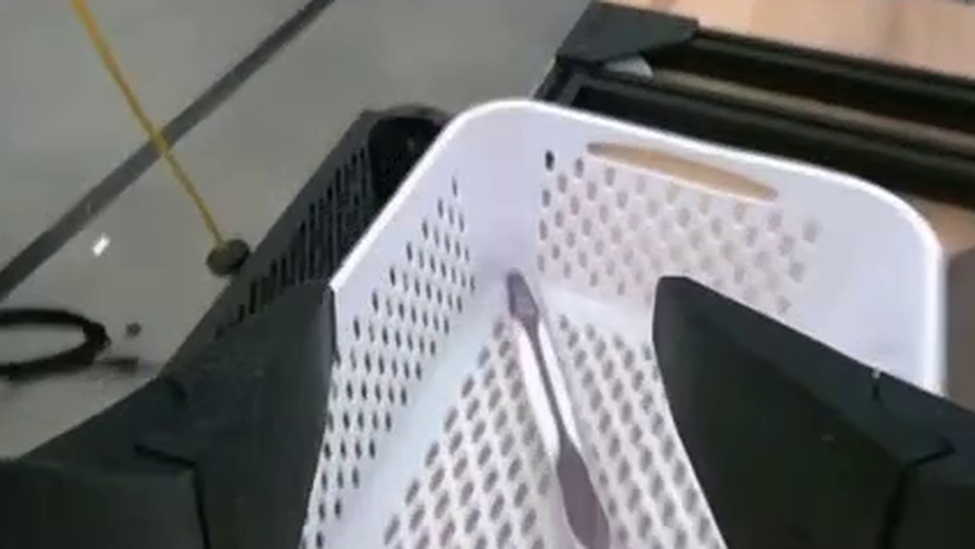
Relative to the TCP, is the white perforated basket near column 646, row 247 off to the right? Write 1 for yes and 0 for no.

1

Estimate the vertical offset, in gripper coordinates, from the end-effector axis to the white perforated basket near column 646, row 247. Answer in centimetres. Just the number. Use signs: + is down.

6.2

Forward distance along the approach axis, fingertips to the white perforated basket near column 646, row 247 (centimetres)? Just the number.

14.9

